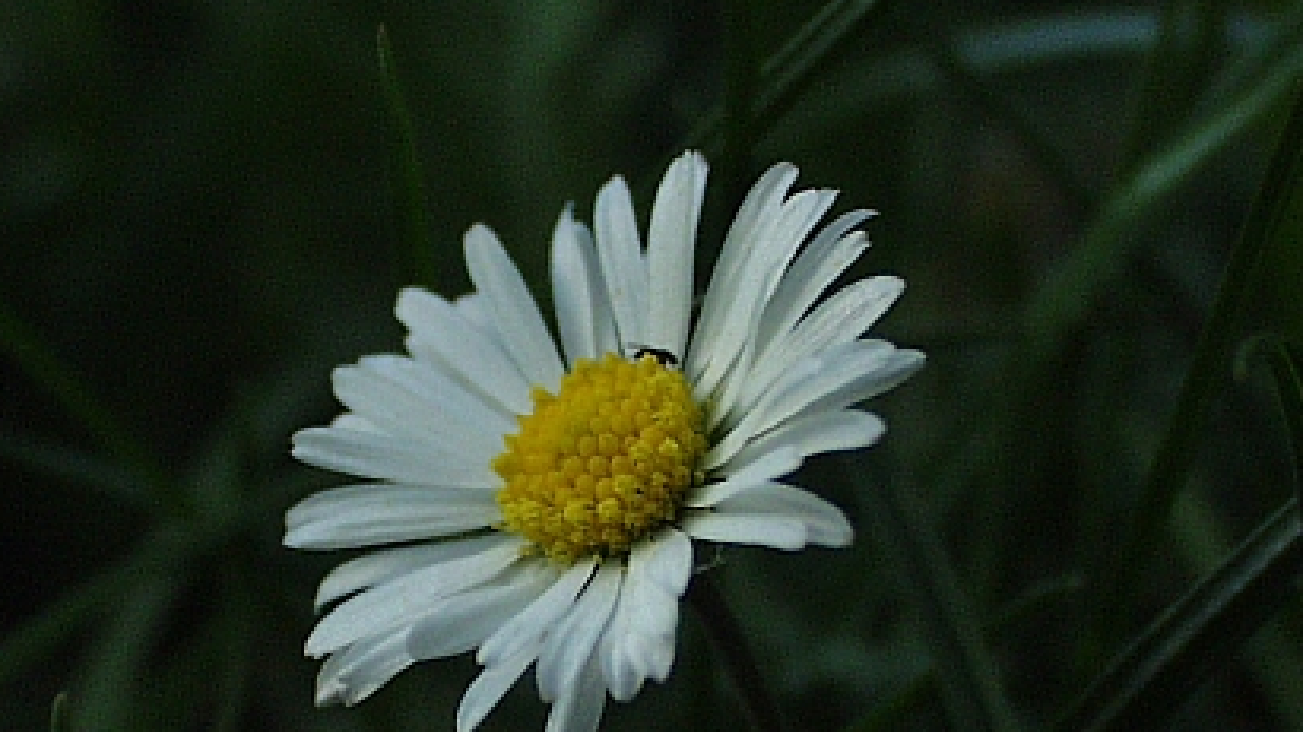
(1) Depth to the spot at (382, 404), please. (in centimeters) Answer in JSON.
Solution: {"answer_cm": 10.1}
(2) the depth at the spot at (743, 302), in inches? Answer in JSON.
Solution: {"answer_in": 3.7}
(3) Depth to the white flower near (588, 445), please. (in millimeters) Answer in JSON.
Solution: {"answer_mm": 95}
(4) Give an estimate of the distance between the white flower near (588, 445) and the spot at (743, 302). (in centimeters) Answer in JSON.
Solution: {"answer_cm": 0.7}
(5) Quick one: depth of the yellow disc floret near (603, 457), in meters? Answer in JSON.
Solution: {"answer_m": 0.095}
